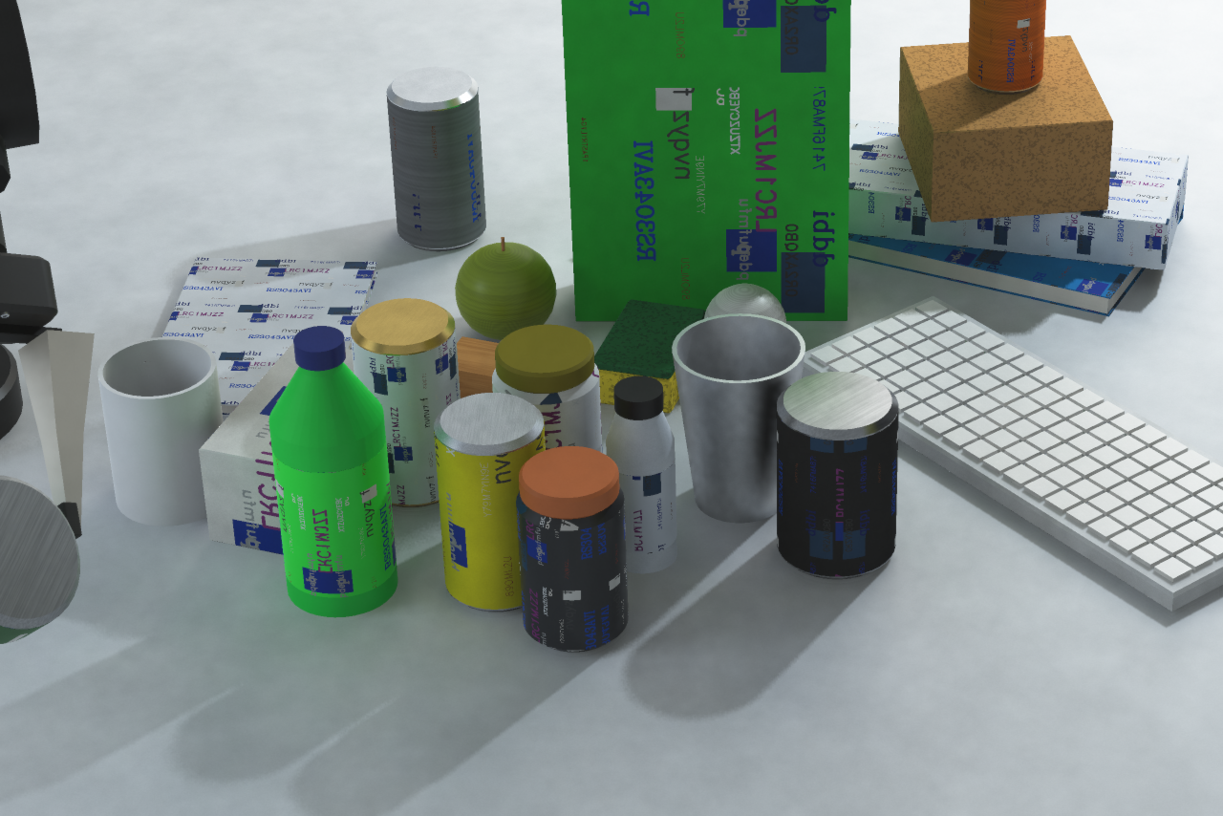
The spot at pixel (x=297, y=8) or the mug at (x=160, y=426), farther from camera?
(A) the spot at pixel (x=297, y=8) (B) the mug at (x=160, y=426)
Answer: A
Identify whichever of the keyboard at (x=1046, y=446) and the spot at pixel (x=527, y=109) lies farther from the camera.
(A) the keyboard at (x=1046, y=446) (B) the spot at pixel (x=527, y=109)
Answer: B
What distance separates the can at (x=408, y=386) from the camera?
(A) 6 feet (B) 9 feet (C) 4 feet (D) 13 feet
Answer: A
From the camera, how far is the spot at pixel (x=190, y=393)?
(A) 6 feet (B) 12 feet
Answer: A
